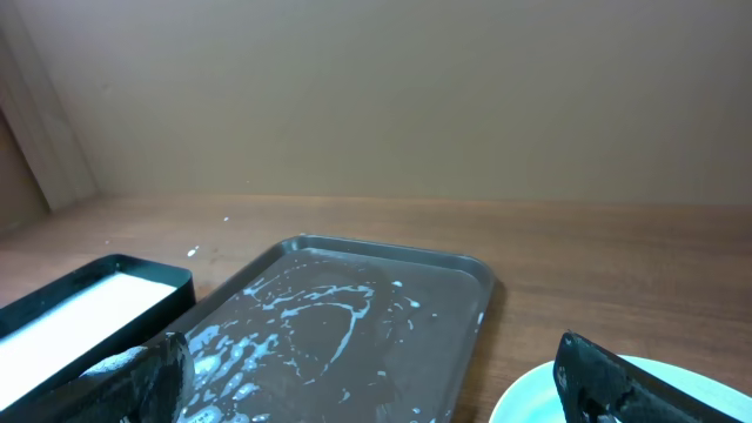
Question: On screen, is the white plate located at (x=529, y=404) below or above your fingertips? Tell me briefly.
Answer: In the picture, the white plate located at (x=529, y=404) is below the fingertips.

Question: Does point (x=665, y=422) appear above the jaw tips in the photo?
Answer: No.

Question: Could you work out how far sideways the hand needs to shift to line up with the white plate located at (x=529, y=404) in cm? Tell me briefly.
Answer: Maybe 10.6 cm right.

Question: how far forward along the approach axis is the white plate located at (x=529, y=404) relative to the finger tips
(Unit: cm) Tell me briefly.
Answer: Close to 10.8 cm.

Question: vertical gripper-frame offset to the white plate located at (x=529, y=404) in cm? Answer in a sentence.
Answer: Offset is 15.6 cm down.

